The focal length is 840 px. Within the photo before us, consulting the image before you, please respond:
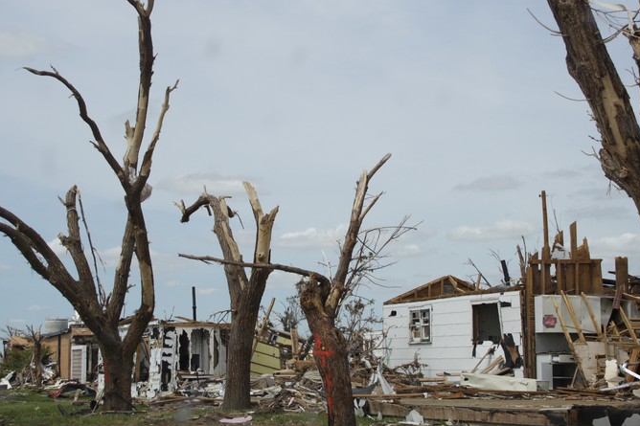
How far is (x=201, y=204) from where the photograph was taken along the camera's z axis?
20714 millimetres

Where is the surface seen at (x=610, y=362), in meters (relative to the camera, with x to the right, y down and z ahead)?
(7.36, 3.78, 21.38)

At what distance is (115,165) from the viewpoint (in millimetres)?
18637

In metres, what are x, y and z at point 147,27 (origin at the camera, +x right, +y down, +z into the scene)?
(-3.85, -4.14, 18.68)

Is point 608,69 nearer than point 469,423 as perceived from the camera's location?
Yes

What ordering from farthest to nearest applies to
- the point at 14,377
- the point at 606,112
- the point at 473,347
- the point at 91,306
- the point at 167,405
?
1. the point at 14,377
2. the point at 473,347
3. the point at 167,405
4. the point at 91,306
5. the point at 606,112

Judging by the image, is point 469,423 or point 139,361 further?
point 139,361

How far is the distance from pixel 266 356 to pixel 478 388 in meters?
12.6

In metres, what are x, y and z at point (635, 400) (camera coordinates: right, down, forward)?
(5.99, 3.56, 16.06)

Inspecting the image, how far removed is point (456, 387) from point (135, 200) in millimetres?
8562

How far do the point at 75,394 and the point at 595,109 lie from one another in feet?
86.4

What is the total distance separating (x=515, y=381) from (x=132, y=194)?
34.3 feet

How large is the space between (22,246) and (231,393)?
18.6ft

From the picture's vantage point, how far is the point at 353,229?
13.8 metres

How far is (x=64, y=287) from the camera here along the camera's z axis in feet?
62.3

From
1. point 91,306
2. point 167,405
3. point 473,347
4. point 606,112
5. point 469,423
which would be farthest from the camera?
point 473,347

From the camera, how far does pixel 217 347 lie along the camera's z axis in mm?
30204

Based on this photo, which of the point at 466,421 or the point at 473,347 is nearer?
the point at 466,421

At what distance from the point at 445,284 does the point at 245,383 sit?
13.0 meters

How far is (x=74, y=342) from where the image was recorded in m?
39.3

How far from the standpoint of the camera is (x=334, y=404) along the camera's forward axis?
489 inches

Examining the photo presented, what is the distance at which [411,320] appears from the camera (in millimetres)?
30348

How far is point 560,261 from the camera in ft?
83.2
